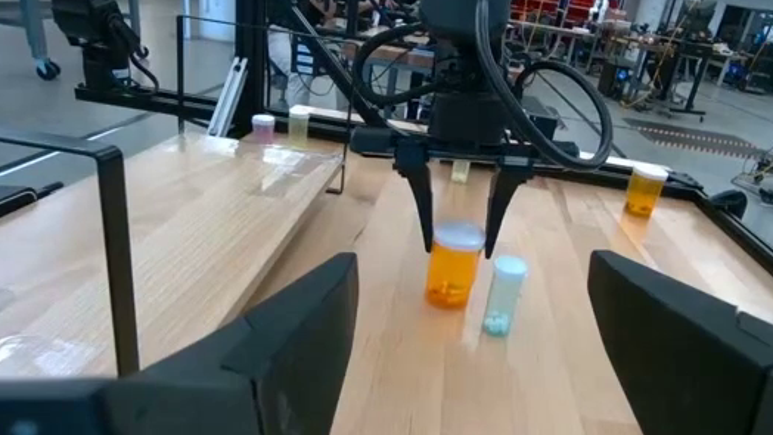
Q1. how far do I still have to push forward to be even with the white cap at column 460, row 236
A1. approx. 258 millimetres

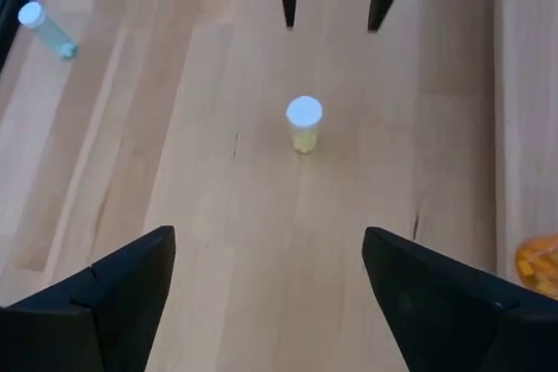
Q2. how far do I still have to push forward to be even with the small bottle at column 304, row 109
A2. approx. 163 millimetres

